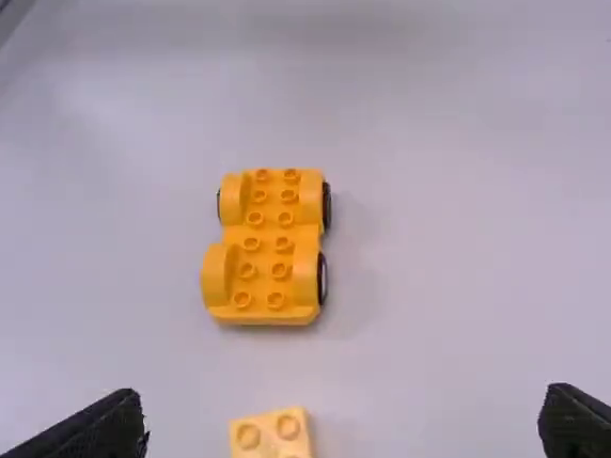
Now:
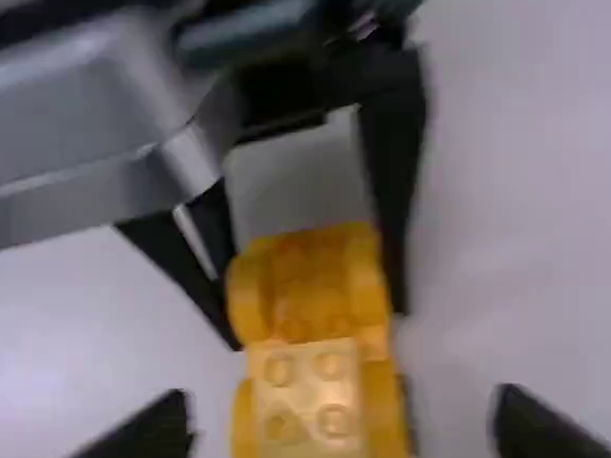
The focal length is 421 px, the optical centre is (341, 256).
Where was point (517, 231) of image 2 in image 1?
[412, 193]
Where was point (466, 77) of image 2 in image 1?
[393, 109]
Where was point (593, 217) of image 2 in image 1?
[459, 190]
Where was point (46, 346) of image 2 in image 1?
[64, 236]
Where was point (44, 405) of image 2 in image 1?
[55, 273]
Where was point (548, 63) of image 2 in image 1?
[444, 108]
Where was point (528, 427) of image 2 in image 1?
on the gripper
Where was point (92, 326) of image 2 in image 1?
[104, 226]
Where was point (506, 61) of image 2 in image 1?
[419, 104]
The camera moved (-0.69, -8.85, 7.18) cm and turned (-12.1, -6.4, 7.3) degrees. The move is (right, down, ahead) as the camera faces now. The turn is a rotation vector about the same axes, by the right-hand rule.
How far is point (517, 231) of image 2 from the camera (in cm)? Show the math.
In image 1: (412, 193)
Lens distortion: small
Corrected for the turn = (412, 193) rotated by (12.1, 6.4, -7.3) degrees = (452, 82)
Parallax in y = 82 - 231 = -149 px
Pixels from centre = 82 - 256 = -174 px
Depth = (focal length * move down - pixels from centre * move ahead) / parallax = (421 * (-8.85) - (-174) * 7.18) / (-149) = (-3725.85 - (-1249.32)) / (-149) = -2476.53 / (-149) = 16.6 cm
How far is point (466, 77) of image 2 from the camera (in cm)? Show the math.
In image 1: (393, 109)
Lens distortion: small
Corrected for the turn = (393, 109) rotated by (12.1, 6.4, -7.3) degrees = (422, -14)
Parallax in y = -14 - 77 = -91 px
Pixels from centre = -14 - 256 = -270 px
Depth = (focal length * move down - pixels from centre * move ahead) / parallax = (421 * (-8.85) - (-270) * 7.18) / (-91) = (-3725.85 - (-1938.6)) / (-91) = -1787.25 / (-91) = 19.6 cm
